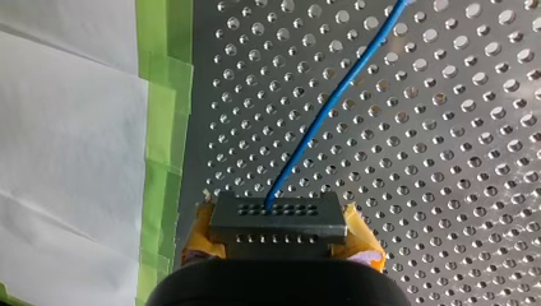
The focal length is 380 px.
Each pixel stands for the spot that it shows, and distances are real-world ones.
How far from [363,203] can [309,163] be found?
0.058 metres

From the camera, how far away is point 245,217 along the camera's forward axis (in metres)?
0.122

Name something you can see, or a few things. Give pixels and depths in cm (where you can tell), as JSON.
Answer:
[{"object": "perforated desk", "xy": [448, 158], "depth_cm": 29.5}, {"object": "black connector", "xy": [277, 214], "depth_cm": 12.3}, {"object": "blue cable", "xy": [332, 96]}, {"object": "white sheet", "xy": [65, 158], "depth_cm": 43.3}]

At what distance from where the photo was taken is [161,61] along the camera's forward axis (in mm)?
327

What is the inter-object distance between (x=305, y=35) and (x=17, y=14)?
0.276 m

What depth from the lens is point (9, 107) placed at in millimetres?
421

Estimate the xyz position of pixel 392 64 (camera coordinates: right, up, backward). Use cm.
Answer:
(8.5, 7.1, -27.4)

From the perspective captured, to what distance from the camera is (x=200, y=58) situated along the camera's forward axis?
1.031 ft

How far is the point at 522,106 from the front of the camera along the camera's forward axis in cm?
26.3

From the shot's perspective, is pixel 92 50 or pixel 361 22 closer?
pixel 361 22

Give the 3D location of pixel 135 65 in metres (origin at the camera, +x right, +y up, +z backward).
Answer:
(-0.119, 0.086, -0.337)

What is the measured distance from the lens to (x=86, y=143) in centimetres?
40.8

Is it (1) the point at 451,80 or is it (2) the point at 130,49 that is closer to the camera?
(1) the point at 451,80

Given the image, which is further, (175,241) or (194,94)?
(175,241)

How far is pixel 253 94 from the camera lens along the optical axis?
31.6 cm

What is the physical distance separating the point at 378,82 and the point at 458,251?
165mm

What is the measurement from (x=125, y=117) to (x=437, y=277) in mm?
324

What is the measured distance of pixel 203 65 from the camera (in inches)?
12.47
